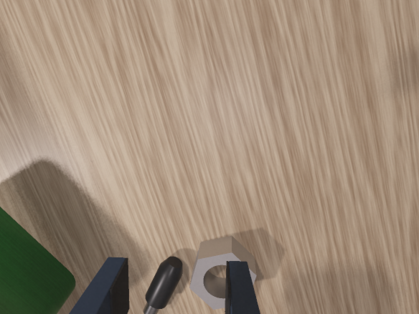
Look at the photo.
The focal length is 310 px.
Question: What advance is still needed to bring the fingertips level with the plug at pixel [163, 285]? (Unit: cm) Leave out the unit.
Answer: 9.8

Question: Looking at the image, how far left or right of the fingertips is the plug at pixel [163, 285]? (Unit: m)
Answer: left 0.022

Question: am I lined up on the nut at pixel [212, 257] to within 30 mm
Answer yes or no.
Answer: No

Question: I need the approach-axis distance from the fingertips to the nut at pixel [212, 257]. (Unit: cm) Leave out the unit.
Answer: 9.2

